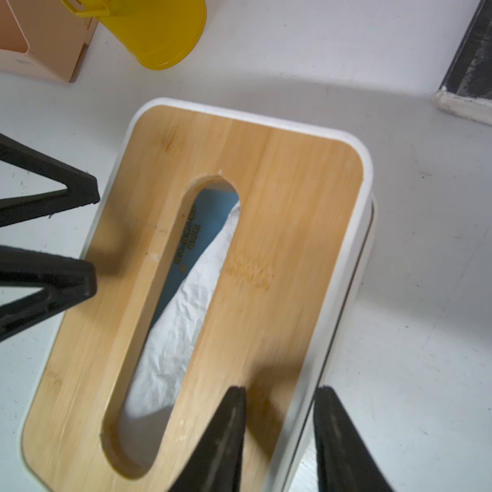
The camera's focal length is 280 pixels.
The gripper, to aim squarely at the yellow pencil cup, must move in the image up.
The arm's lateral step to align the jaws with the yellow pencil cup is 10.7 cm to the left.
